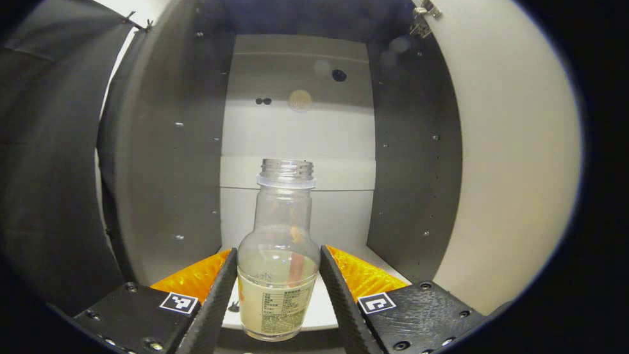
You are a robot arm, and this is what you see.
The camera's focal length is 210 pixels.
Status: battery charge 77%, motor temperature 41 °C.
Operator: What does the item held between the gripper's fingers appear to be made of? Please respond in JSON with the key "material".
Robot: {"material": "clear plastic or glass"}
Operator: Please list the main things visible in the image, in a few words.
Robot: Open bottle, gripper fingers, dark side panels, pale back panel
Operator: How far is the spot at column 252, row 179 from where the picture was taken? No need to be exact.
Robot: ~43 cm.
Operator: What is the distance between the camera and the spot located at column 177, row 137? No need to be exact.
Robot: ~21 cm.
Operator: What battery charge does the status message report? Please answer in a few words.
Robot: 77%
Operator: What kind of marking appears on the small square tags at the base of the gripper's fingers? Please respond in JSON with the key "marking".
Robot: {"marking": "black-and-white fiducial pattern"}
Operator: distance from camera to the spot at column 285, row 33? No need to be exact.
Robot: ~41 cm.
